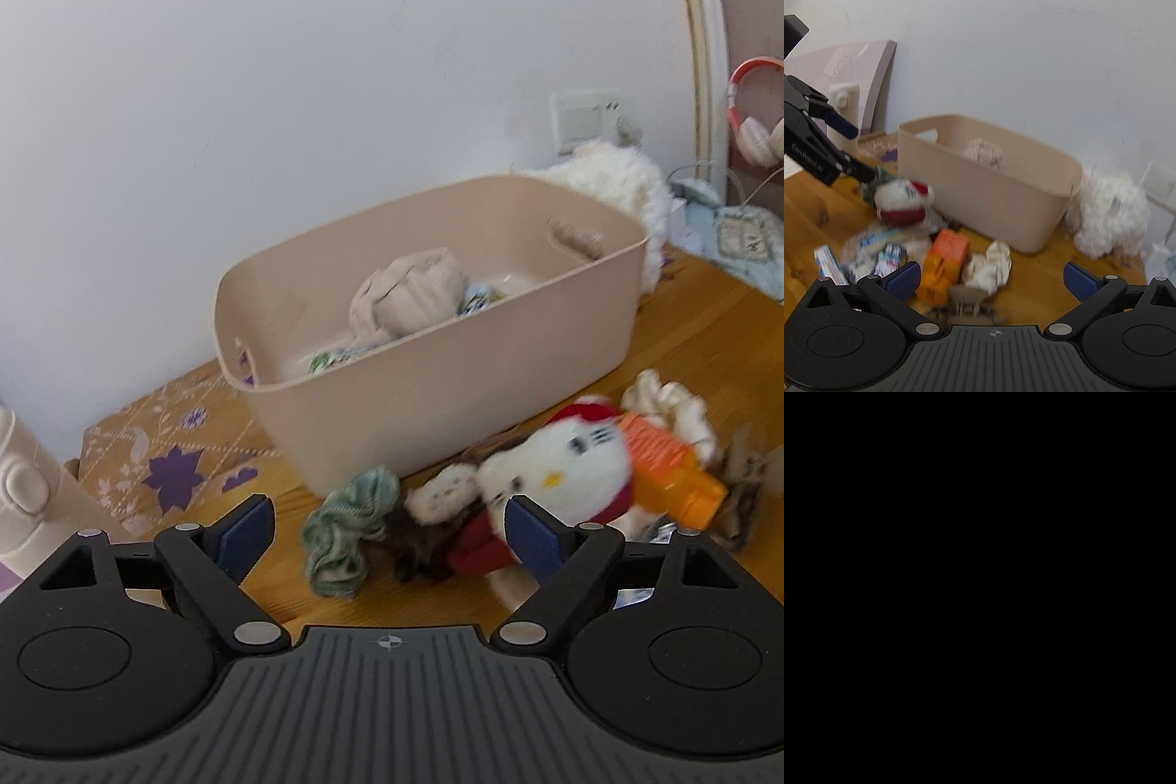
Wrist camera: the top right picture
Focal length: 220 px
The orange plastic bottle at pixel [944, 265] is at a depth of twenty-two centimetres.
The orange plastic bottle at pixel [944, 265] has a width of four centimetres.
